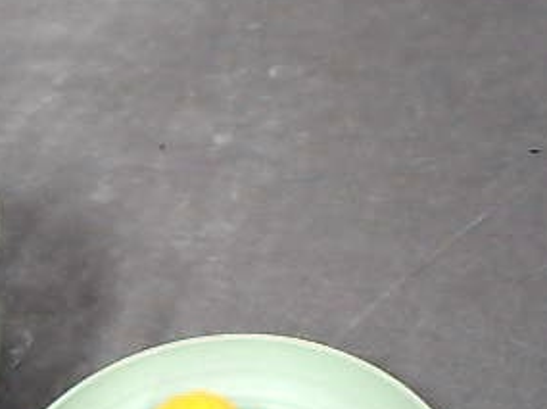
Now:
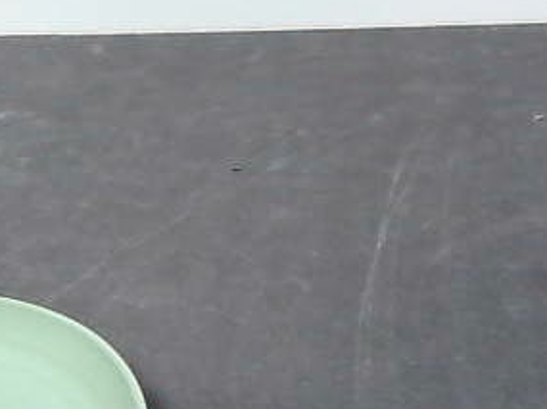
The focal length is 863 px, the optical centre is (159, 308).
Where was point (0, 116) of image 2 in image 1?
[272, 72]
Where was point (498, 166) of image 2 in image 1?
out of view
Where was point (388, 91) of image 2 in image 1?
out of view
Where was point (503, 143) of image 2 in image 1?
out of view
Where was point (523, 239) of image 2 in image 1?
out of view
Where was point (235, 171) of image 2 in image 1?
[533, 154]
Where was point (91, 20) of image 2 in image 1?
out of view
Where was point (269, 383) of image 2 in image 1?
out of view
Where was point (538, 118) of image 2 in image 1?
out of view
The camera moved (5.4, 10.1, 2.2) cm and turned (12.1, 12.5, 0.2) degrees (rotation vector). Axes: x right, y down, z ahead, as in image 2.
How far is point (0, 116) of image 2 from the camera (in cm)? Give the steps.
In image 1: (272, 72)
Lens distortion: small
With the camera's turn undone = (272, 72) rotated by (-12.1, -12.5, -0.2) degrees = (81, 261)
Disparity in y = 261 − 116 = 145 px
Pixels from centre = 261 − 308 = -47 px
Depth = (focal length × move down − pixels from centre × move ahead) ÷ disparity = (863 × 10.1 − (-47) × 2.2) ÷ 145 = (8716.3 − (-103.4)) ÷ 145 = 8819.7 ÷ 145 = 60.8 cm
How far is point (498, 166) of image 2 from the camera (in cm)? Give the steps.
In image 1: out of view, so can't triangulate
Depth by eye ≈ 49.1 cm
